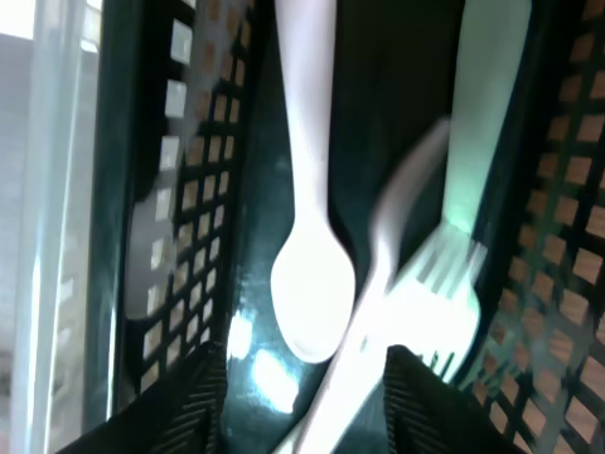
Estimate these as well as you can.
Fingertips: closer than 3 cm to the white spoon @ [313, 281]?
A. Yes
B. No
B. No
